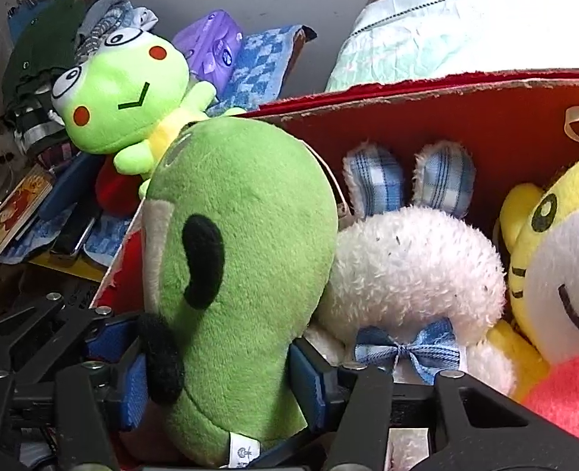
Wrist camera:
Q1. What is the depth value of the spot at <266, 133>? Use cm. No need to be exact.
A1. 14 cm.

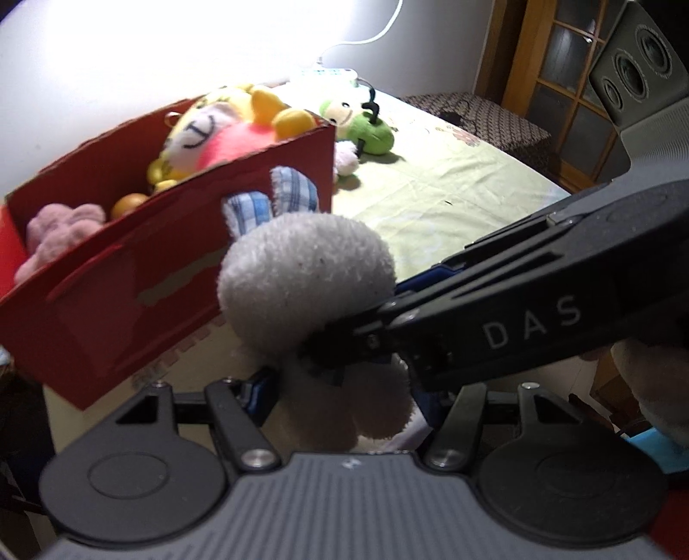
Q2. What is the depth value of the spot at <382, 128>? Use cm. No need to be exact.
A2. 43 cm.

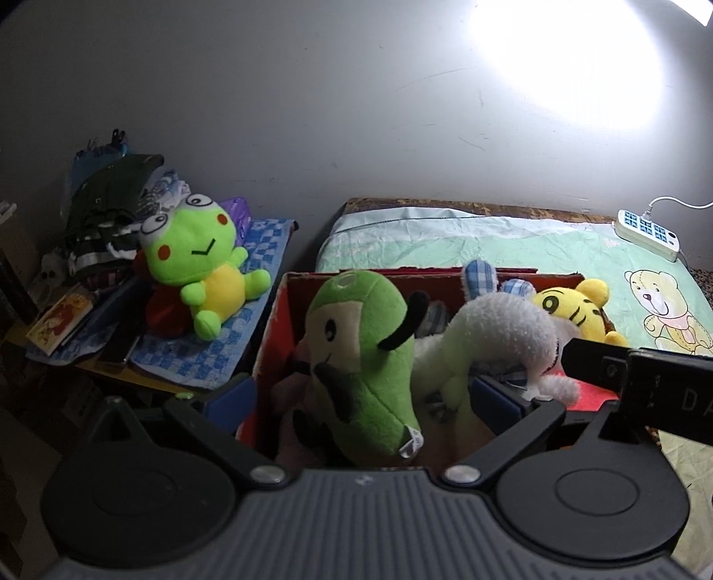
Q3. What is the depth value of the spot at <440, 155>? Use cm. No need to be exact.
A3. 63 cm.

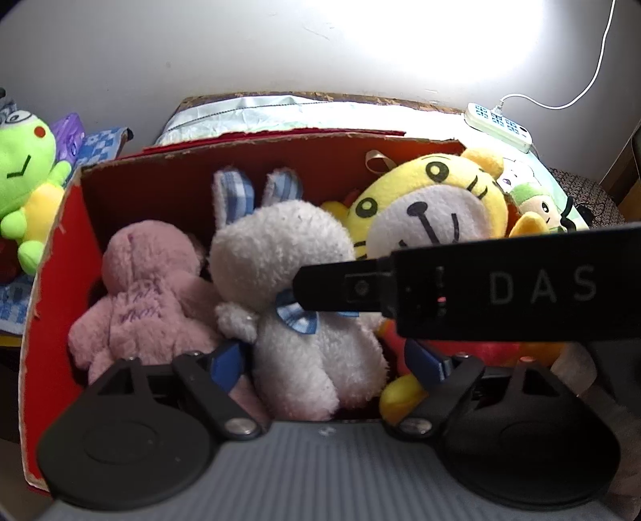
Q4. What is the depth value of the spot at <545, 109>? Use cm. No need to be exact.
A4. 66 cm.

